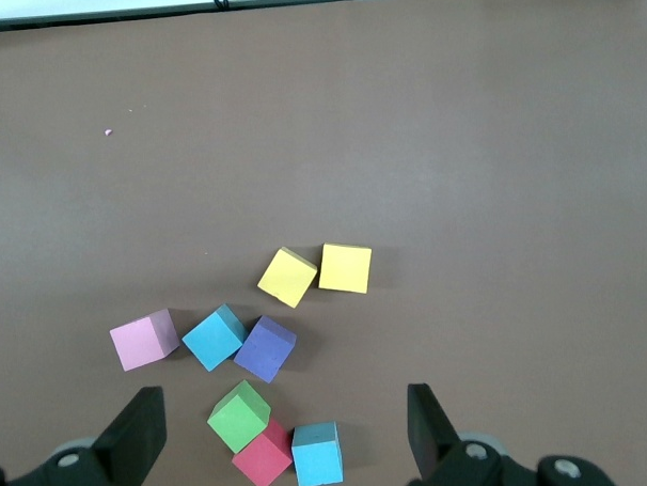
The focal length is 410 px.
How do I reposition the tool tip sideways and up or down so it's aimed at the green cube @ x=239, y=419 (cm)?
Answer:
8.7 to the left / 22.9 down
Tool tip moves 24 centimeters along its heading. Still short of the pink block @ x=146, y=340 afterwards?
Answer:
Yes.
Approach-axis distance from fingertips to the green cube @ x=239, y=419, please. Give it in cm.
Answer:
37.3
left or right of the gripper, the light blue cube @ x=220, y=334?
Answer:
left
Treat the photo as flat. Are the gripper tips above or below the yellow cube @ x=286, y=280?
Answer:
Below.
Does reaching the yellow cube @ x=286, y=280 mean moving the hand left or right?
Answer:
left
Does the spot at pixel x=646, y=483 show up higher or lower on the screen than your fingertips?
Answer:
Lower.
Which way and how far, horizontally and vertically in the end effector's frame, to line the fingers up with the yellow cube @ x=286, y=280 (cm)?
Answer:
2.2 to the left / 3.9 down
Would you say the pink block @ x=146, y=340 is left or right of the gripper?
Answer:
left
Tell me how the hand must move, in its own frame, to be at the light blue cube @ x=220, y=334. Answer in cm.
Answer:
11.2 to the left / 11.3 down / 38.2 forward
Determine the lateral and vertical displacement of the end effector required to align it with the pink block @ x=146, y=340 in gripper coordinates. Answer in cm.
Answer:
21.0 to the left / 11.9 down
